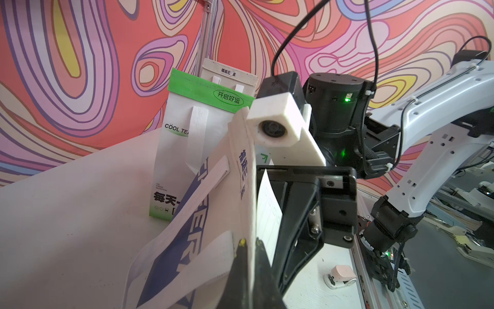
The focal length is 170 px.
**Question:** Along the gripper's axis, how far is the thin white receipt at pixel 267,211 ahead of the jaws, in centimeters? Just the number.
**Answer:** 2.5

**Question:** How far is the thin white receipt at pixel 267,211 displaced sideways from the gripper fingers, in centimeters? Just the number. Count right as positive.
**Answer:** 1.3

